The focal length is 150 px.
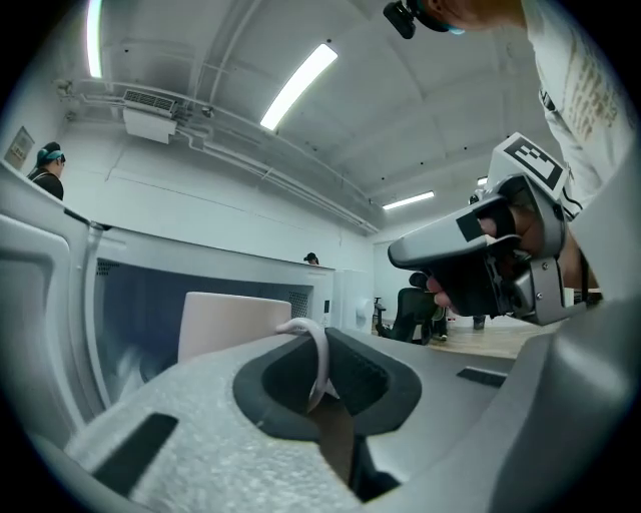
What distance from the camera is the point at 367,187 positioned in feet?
13.137

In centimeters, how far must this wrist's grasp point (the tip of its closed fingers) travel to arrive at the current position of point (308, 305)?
14.1

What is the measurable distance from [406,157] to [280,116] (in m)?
2.846

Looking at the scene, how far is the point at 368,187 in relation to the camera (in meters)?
3.972

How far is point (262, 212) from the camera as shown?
268.2cm

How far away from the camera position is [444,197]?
10.881 ft

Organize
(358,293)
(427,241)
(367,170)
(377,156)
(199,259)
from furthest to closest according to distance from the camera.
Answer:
(367,170) > (377,156) > (358,293) > (199,259) > (427,241)

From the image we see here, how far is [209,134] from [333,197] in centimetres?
289.1

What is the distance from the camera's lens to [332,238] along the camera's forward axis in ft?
12.544

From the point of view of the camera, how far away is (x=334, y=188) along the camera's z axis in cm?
375.0

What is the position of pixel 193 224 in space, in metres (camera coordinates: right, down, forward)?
(-1.912, -0.451, 1.871)

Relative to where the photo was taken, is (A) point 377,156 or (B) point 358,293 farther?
(A) point 377,156

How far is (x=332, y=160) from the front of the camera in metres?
3.107

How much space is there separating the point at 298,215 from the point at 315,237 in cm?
63.7

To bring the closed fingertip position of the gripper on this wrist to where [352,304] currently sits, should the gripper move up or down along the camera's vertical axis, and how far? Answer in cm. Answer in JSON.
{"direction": "down", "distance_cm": 3.3}

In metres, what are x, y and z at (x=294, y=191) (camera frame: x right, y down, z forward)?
(-0.502, -1.238, 2.820)

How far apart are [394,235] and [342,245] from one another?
68.16 inches

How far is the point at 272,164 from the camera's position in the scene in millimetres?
2626

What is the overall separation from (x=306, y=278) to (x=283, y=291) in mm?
102

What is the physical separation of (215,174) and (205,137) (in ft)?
2.245

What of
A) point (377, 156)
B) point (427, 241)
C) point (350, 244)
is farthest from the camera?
point (350, 244)

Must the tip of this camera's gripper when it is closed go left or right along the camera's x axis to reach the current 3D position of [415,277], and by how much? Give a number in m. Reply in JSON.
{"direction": "right", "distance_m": 0.819}

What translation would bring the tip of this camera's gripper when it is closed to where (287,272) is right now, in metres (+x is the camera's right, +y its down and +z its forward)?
(-0.054, -0.029, 0.101)

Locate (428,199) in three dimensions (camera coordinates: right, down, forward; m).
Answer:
(3.077, -1.574, 3.658)

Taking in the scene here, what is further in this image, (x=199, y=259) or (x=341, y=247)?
(x=341, y=247)

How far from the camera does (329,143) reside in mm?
2725
